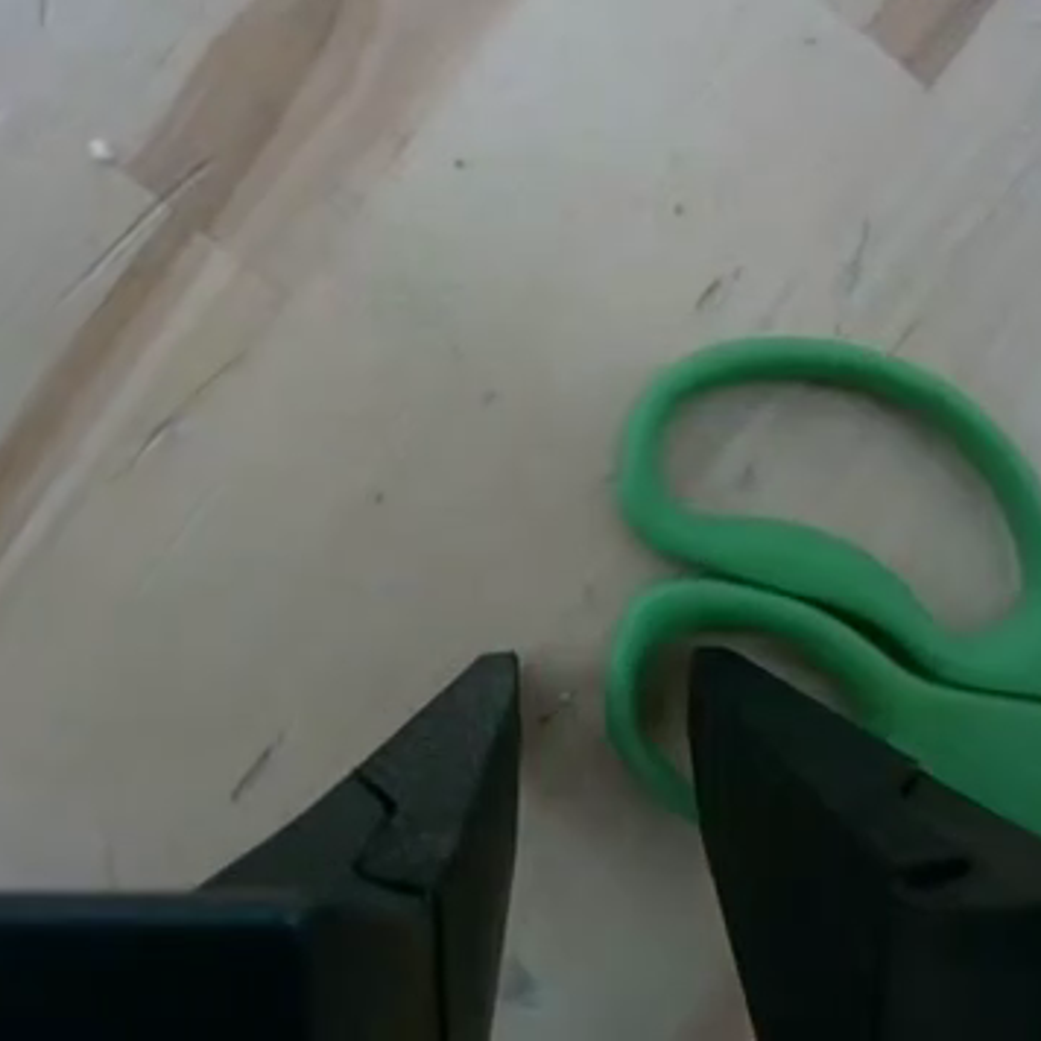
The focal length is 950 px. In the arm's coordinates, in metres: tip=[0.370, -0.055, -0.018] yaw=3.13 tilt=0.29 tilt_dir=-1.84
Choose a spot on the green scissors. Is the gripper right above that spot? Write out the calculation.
Green scissors: at (989, 700)
Where the gripper would land: (607, 689)
Error right in the picture ≈ 0.041 m
Error up in the picture ≈ -0.001 m
Picture right, in the arm's axes = (cos(yaw), sin(yaw)) = (cos(3.13), sin(3.13)) = (-1.000, 0.012)
Picture up, in the arm's axes = (-sin(yaw), cos(yaw)) = (-0.012, -1.000)
Move = error right * picture right + error up * picture up = 0.041 * (-1.000, 0.012) + (-0.001) * (-0.012, -1.000) = (-0.041, 0.001) m
Target = tip + move = (0.370, -0.055) + (-0.041, 0.001) = (0.329, -0.054) m
Distance to move = sqrt((-0.041)^2 + 0.001^2) = 0.041 m
Lined up (within 0.02 m)? 0.041 >= 0.02, so no
